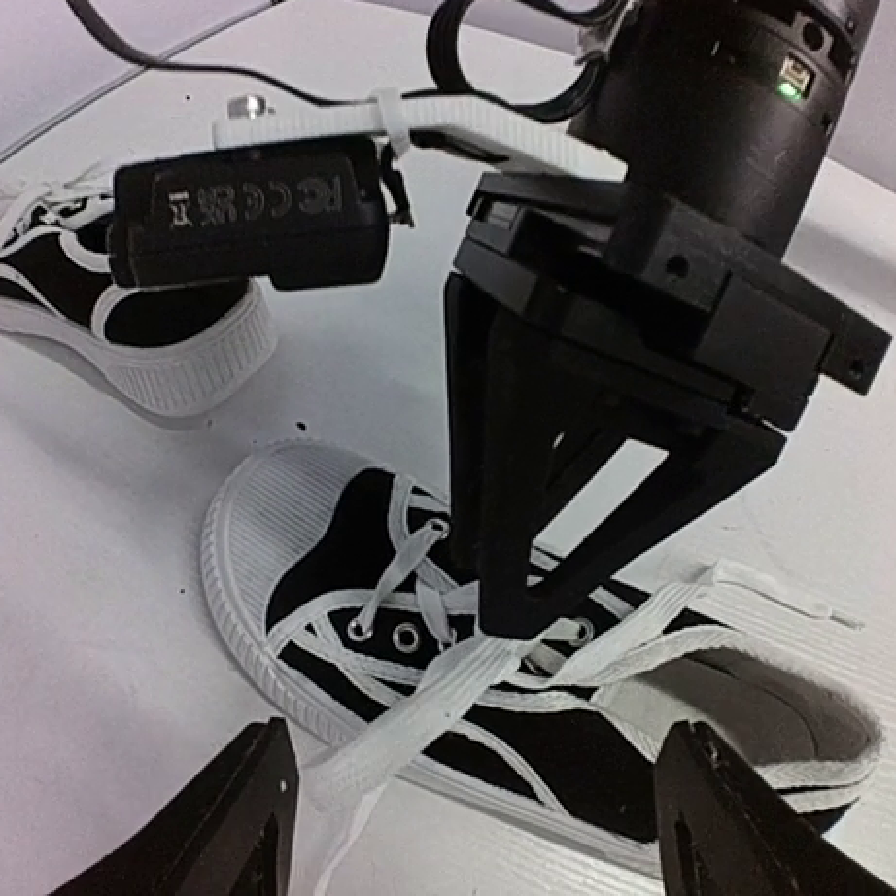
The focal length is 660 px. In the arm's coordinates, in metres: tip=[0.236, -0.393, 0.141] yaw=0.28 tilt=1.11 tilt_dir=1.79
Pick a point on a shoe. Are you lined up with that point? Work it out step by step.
Shoe: at (343, 605)
Where the gripper would land if it went straight down: (439, 811)
Gap right in the picture ≈ -0.034 m
Gap up in the picture ≈ 0.060 m
Picture right, in the arm's axes = (cos(yaw), sin(yaw)) = (cos(0.28), sin(0.28)) = (0.961, 0.276)
Picture up, in the arm's axes = (-sin(yaw), cos(yaw)) = (-0.276, 0.961)
Move = gap right · picture right + gap up · picture up = -0.034 · (0.961, 0.276) + 0.060 · (-0.276, 0.961) = (-0.049, 0.048) m
New position = tip + move = (0.236, -0.393) + (-0.049, 0.048) = (0.187, -0.345) m
Length of the move = √((-0.049)² + 0.048²) = 0.069 m
Lined up (within 0.02 m)? 0.069 ≥ 0.02, so no
